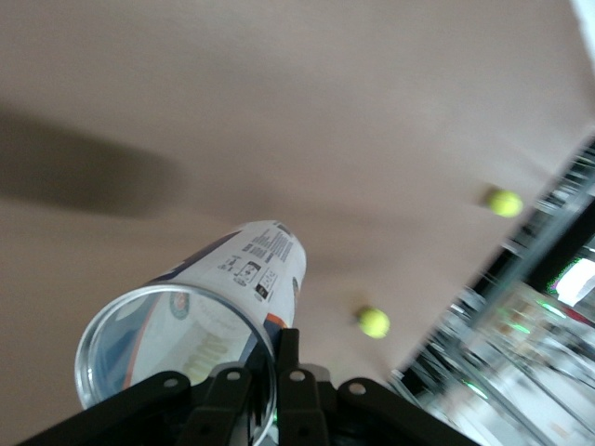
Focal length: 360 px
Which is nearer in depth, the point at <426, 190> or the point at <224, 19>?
point at <224, 19>
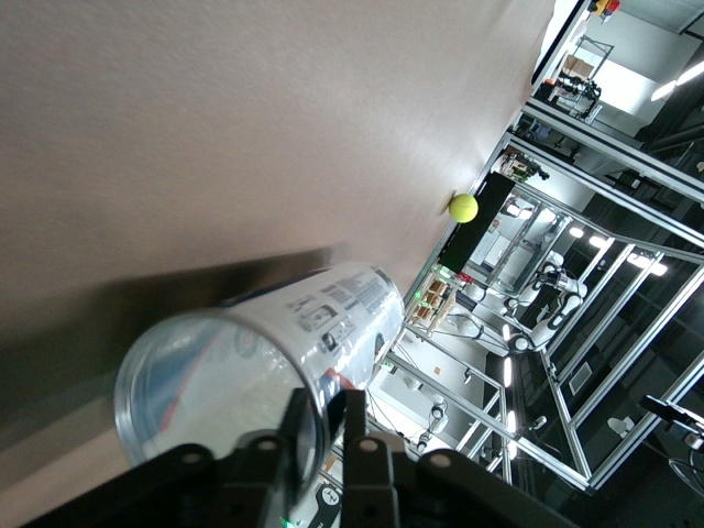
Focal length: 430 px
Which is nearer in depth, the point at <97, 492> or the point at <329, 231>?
point at <97, 492>
